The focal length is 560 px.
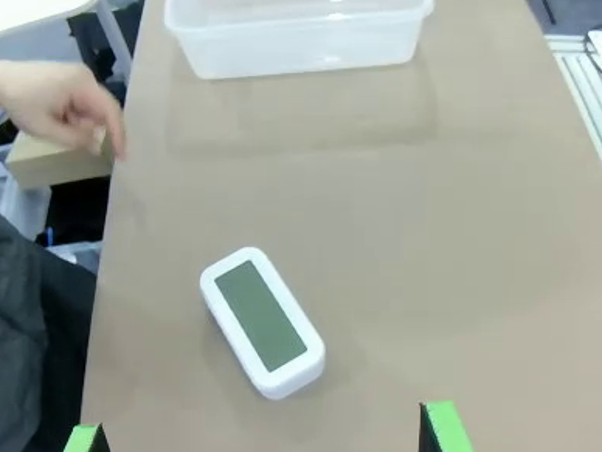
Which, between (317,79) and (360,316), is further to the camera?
(317,79)

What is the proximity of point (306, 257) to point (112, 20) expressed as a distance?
3.055 ft

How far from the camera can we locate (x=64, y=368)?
2.335ft

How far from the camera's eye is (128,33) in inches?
64.00

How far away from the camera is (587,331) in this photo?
20.36 inches

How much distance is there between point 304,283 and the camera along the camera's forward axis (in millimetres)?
567

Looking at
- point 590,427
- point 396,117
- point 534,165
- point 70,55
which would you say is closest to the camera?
point 590,427

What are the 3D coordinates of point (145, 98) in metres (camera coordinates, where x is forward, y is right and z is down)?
(0.725, -0.206, -0.173)

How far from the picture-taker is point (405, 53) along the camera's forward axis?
70.0cm

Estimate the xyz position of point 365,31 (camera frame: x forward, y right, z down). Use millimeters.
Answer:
(655, 80, -235)

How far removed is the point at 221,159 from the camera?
65.9 cm

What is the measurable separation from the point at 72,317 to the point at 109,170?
99.4 cm

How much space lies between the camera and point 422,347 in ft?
1.715

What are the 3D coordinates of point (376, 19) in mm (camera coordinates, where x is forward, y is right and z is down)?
(638, 91, -245)

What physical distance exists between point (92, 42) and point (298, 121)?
1.344m

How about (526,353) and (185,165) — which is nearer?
(526,353)

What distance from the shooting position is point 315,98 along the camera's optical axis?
0.700 m

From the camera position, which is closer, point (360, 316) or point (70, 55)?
point (360, 316)

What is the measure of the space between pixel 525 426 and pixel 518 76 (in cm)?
45.5

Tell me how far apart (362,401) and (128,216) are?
13.09 inches

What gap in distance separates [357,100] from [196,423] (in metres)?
0.428

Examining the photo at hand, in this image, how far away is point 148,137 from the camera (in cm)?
68.7

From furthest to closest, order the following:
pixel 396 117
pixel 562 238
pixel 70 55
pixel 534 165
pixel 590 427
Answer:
pixel 70 55
pixel 396 117
pixel 534 165
pixel 562 238
pixel 590 427
